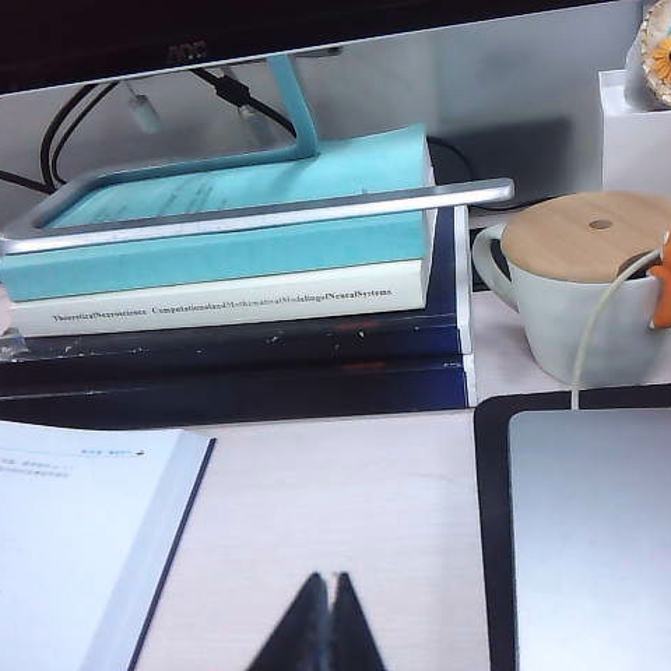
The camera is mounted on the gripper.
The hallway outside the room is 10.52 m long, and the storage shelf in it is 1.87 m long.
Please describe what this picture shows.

The picture shows a desk with a stack of books beneath a monitor, a white mug with a wooden lid, an open book at the left, and a flat silver object on a black mat at the right, with the dark tips of a gripper at the bottom edge.

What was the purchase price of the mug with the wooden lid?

The photo cannot tell.

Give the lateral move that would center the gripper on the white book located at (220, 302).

left 9.6 centimeters

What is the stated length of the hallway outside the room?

The hallway is stated to be 10.52 m long.

